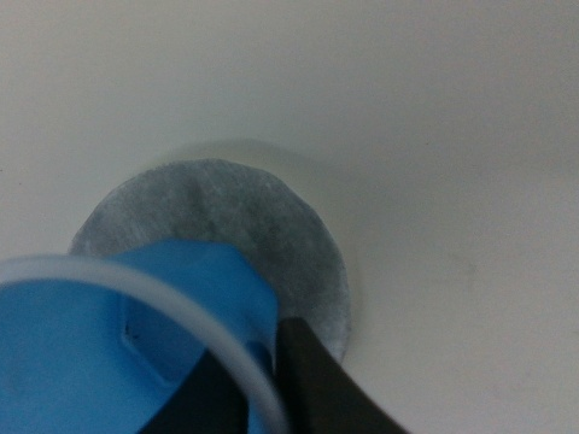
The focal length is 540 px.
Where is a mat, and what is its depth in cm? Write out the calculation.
Position in the image: (206, 217)
Endpoints: (113, 190), (347, 283)
Span in pixels = sqrt((347 - 113)^2 + (283 - 190)^2) = 252 px
True span ≈ 7.9 cm
Distance = focal length * true span / span in pixels = 540 * 7.9 / 252 = 16.9 cm
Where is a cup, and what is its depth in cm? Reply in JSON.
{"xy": [75, 350], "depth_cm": 16.2}
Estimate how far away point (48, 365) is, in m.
0.159
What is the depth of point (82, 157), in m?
0.177
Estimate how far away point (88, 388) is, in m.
0.160
